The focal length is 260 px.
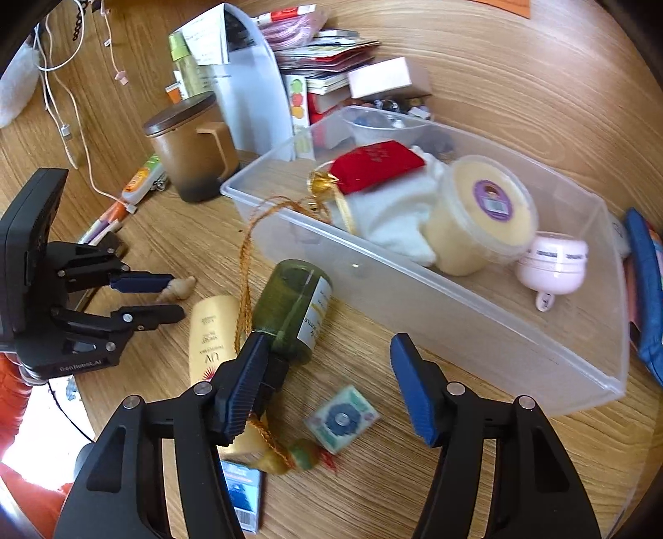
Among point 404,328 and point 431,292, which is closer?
point 431,292

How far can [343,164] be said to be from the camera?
0.177m

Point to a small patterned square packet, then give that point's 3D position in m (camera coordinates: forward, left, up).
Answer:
[342, 419], at (0.122, -0.008, -0.077)

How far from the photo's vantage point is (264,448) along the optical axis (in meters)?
0.114

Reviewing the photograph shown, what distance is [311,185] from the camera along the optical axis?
0.591 ft

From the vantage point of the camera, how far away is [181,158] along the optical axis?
213 millimetres

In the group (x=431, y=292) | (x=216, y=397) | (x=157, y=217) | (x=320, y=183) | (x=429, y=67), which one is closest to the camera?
(x=216, y=397)

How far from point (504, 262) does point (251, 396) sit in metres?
0.141

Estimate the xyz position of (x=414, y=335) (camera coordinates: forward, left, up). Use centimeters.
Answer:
(14.2, -5.1, -3.5)

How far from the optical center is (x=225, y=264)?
209 millimetres

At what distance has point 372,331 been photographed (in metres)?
0.162

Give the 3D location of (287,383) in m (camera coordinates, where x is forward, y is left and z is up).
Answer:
(0.148, 0.025, -0.067)

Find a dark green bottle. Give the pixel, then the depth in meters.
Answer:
[292,307], 0.132 meters

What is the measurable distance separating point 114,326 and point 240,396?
0.126 metres

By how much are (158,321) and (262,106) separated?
26.1 centimetres

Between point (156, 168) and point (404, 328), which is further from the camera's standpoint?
point (156, 168)

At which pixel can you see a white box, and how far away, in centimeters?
(390, 77), 19.4 centimeters

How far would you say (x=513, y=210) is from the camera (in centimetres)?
11.9

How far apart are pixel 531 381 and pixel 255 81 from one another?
0.364 metres

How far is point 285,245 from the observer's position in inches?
6.16

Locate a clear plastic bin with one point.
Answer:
(609, 373)
